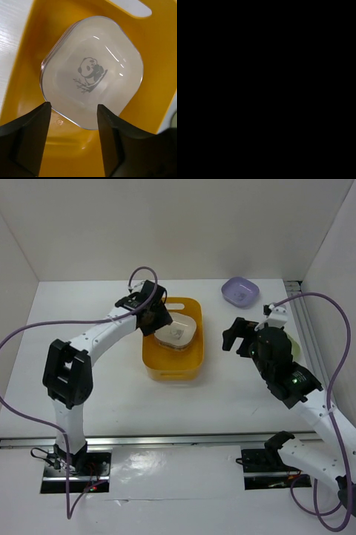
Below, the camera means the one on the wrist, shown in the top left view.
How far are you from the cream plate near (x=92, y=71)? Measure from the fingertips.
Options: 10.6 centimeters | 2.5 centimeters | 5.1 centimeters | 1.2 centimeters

10.6 centimeters

